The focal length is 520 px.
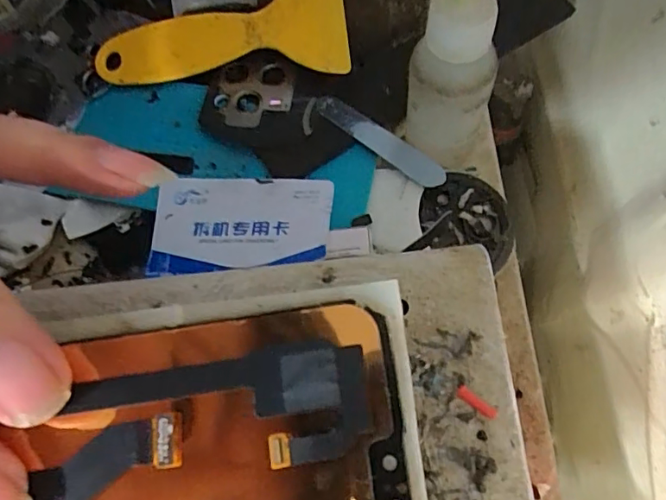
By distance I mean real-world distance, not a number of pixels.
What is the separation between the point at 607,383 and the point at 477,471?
19.2cm

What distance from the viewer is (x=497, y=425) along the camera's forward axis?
14.8 centimetres

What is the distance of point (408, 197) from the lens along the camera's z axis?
25.1 centimetres

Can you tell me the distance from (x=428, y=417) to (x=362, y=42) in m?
0.20

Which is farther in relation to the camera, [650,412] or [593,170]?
[593,170]

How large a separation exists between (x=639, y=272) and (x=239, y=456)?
0.20 metres

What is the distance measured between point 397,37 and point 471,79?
0.10m

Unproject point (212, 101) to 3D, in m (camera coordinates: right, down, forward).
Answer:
(-0.060, -0.075, 0.268)

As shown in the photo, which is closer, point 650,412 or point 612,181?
point 650,412

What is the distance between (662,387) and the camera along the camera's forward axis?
23.2cm

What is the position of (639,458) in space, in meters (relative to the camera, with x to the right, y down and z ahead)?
(0.159, 0.108, 0.257)

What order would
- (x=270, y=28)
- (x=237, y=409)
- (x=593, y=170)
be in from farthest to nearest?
(x=593, y=170) > (x=270, y=28) > (x=237, y=409)

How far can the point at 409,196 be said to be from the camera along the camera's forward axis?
0.25 m

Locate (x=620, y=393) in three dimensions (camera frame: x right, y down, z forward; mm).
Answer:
(158, 79, 275)

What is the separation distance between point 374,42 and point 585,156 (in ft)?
0.45

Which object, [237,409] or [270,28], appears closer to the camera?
[237,409]

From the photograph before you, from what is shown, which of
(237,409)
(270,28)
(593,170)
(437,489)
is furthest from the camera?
(593,170)

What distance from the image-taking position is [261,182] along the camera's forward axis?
24.9 centimetres

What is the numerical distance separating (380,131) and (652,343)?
165 millimetres

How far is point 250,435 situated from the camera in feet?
0.77

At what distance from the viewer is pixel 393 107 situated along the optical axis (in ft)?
0.83

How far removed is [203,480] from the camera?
0.23 metres

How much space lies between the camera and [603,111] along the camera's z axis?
27.3 cm
